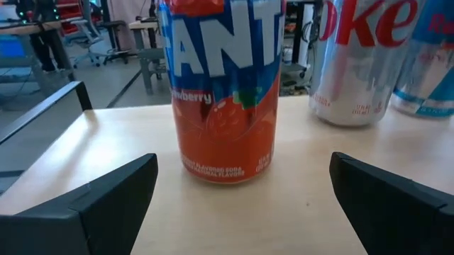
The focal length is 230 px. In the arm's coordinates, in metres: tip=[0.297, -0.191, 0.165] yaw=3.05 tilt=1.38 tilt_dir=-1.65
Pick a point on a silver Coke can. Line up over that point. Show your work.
Silver Coke can: at (364, 60)
Going straight down, the gripper lands at: (249, 217)
Error right in the picture ≈ 0.093 m
Error up in the picture ≈ 0.084 m
Picture right, in the arm's axes = (cos(yaw), sin(yaw)) = (cos(3.05), sin(3.05)) = (-0.996, 0.091)
Picture up, in the arm's axes = (-sin(yaw), cos(yaw)) = (-0.091, -0.996)
Move = error right * picture right + error up * picture up = 0.093 * (-0.996, 0.091) + 0.084 * (-0.091, -0.996) = (-0.100, -0.075) m
New position = tip + move = (0.297, -0.191) + (-0.100, -0.075) = (0.197, -0.266) m
Distance to move = sqrt((-0.100)^2 + (-0.075)^2) = 0.125 m
Lined up before the move (within 0.02 m)? 0.125 >= 0.02, so no
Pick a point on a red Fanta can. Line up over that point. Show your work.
Red Fanta can: at (223, 88)
Going straight down, the gripper lands at: (249, 217)
Error right in the picture ≈ -0.009 m
Error up in the picture ≈ 0.023 m
Picture right, in the arm's axes = (cos(yaw), sin(yaw)) = (cos(3.05), sin(3.05)) = (-0.996, 0.091)
Picture up, in the arm's axes = (-sin(yaw), cos(yaw)) = (-0.091, -0.996)
Move = error right * picture right + error up * picture up = -0.009 * (-0.996, 0.091) + 0.023 * (-0.091, -0.996) = (0.007, -0.024) m
New position = tip + move = (0.297, -0.191) + (0.007, -0.024) = (0.304, -0.215) m
Distance to move = sqrt(0.007^2 + (-0.024)^2) = 0.025 m
Lined up before the move (within 0.02 m)? 0.025 >= 0.02, so no
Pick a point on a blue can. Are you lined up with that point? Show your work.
Blue can: at (429, 57)
Going straight down, the gripper lands at: (249, 217)
Error right in the picture ≈ 0.161 m
Error up in the picture ≈ 0.109 m
Picture right, in the arm's axes = (cos(yaw), sin(yaw)) = (cos(3.05), sin(3.05)) = (-0.996, 0.091)
Picture up, in the arm's axes = (-sin(yaw), cos(yaw)) = (-0.091, -0.996)
Move = error right * picture right + error up * picture up = 0.161 * (-0.996, 0.091) + 0.109 * (-0.091, -0.996) = (-0.170, -0.094) m
New position = tip + move = (0.297, -0.191) + (-0.170, -0.094) = (0.127, -0.285) m
Distance to move = sqrt((-0.170)^2 + (-0.094)^2) = 0.194 m
Lined up (within 0.02 m)? 0.194 >= 0.02, so no
